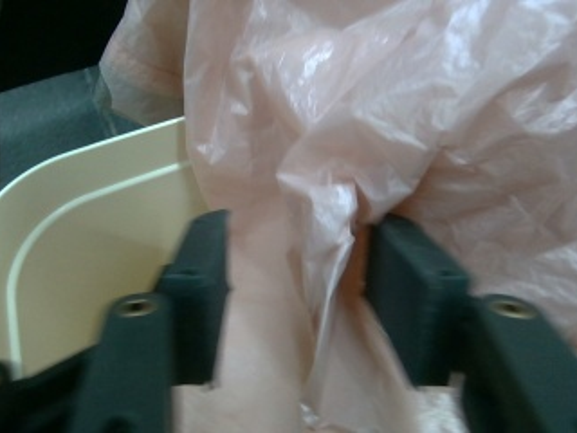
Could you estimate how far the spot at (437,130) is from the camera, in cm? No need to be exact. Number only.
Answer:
8
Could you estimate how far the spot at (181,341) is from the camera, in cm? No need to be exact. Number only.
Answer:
8
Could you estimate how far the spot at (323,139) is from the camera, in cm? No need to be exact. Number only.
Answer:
8
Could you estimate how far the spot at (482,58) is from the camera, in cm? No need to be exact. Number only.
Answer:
8
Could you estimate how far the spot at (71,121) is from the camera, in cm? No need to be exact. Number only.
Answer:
138
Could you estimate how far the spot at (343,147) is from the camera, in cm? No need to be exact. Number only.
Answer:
8
